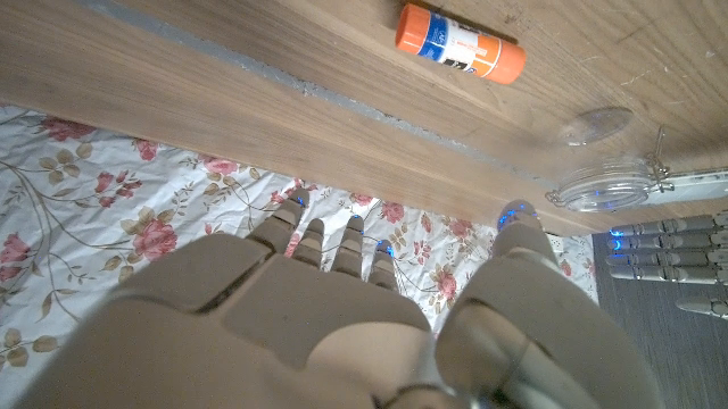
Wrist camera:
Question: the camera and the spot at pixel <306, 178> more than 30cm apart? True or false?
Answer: true

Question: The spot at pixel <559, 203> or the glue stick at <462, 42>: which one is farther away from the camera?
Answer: spot at pixel <559, 203>

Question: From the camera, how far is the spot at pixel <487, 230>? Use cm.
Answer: 74.5

